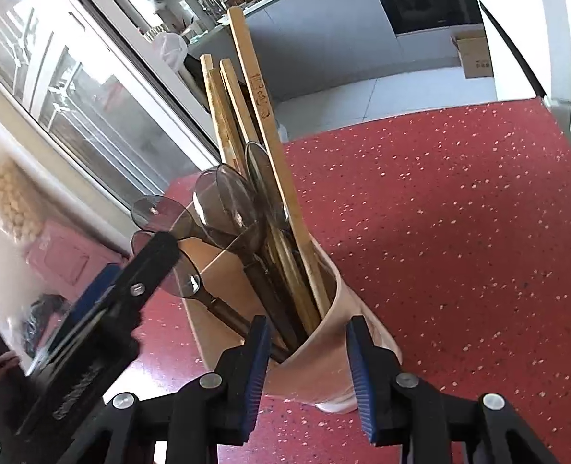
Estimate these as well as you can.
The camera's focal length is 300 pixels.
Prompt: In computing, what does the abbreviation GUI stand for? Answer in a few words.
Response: Graphical user interface

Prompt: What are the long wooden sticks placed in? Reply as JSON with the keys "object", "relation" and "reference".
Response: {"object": "long wooden sticks", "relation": "in", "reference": "beige container"}

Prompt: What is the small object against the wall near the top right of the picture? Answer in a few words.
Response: A small brown box-like object

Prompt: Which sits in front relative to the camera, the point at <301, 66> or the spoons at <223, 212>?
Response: the spoons at <223, 212>

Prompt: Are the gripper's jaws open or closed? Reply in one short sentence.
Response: The gripper is open.

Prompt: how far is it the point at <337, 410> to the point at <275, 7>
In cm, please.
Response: 191.5 cm

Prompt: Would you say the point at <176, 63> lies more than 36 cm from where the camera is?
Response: yes

